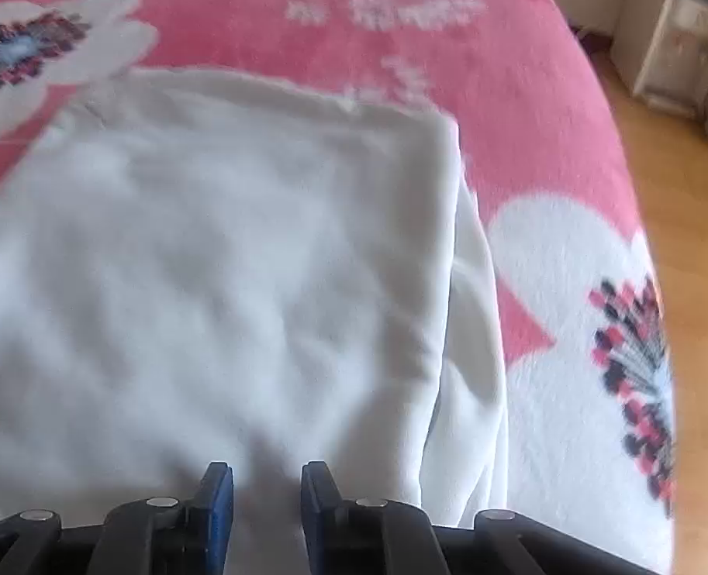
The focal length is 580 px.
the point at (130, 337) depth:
18.9 cm.
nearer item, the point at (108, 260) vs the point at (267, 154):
The point at (108, 260).
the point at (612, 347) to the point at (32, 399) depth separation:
7.6 cm.
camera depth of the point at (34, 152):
26.3 cm.
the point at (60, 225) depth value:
22.7 cm.
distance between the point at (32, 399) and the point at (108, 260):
6.5 cm.
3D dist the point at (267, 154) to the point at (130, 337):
11.2 cm.
